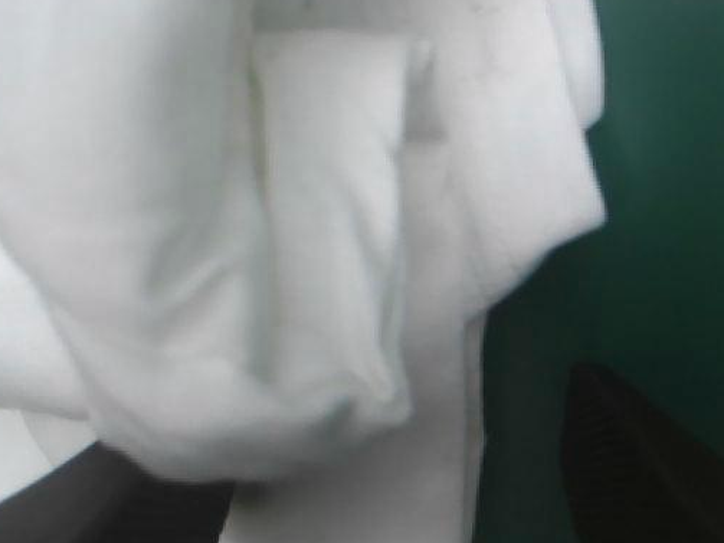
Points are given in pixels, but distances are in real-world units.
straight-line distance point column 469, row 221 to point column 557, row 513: 6.5 cm
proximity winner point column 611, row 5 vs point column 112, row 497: point column 112, row 497
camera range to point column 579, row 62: 10.4 cm
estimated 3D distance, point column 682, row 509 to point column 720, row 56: 6.5 cm
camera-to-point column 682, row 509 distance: 7.8 cm
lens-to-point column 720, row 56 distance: 10.2 cm
